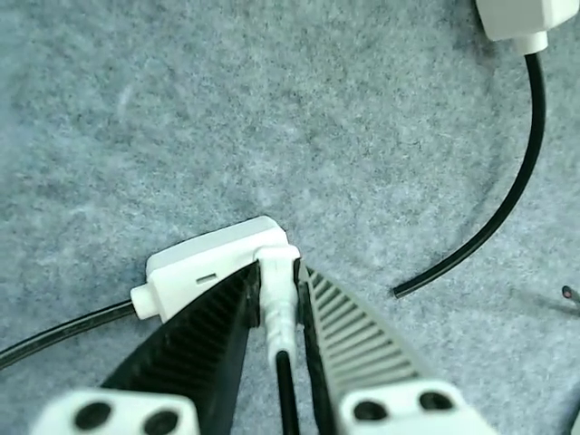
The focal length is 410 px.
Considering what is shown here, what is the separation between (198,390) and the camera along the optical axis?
84 millimetres

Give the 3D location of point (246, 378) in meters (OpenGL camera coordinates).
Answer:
(-0.018, -0.066, -0.170)

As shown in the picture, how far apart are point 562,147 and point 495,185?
36mm

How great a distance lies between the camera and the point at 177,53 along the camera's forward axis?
0.130 m

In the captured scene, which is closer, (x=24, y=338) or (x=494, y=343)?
(x=24, y=338)

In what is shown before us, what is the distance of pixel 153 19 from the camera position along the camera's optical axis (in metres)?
0.126

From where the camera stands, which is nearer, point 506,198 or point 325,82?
point 325,82

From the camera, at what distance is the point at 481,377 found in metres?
0.204

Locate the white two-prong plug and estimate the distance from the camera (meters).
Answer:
(276, 304), 0.121 meters

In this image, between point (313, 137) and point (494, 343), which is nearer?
point (313, 137)

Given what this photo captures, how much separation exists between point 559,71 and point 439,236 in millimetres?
83

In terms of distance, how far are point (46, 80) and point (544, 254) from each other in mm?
212

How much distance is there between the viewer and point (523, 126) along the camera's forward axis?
0.171 m

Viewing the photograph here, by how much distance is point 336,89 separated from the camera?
147 mm

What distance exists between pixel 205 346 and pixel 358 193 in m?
0.089

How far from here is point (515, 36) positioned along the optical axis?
0.510 ft

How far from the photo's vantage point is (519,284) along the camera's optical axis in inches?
7.63

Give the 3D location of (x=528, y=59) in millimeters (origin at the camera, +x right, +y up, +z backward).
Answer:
(94, 63, -162)
